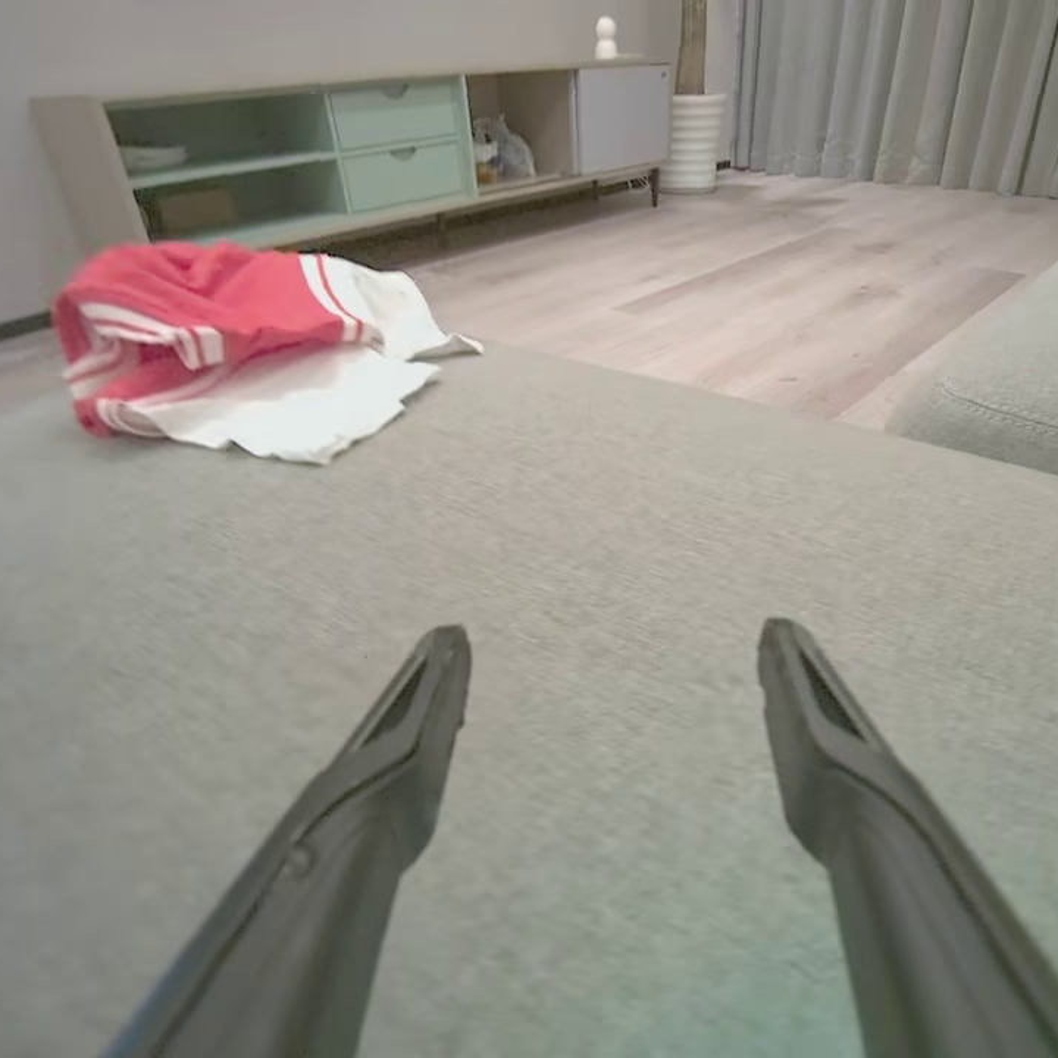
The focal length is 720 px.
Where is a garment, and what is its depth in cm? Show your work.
Pixel: (240, 347)
Edges: (54, 324), (434, 374)
Apparent size = √((434 - 54)² + (374 - 324)²) = 383 px
True size ≈ 20.1 cm
Distance from the camera = focal length · true size / apparent size = 720 · 20.1 / 383 = 37.8 cm
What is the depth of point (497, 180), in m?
2.435
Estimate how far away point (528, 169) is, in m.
2.504
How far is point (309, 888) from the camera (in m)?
0.067
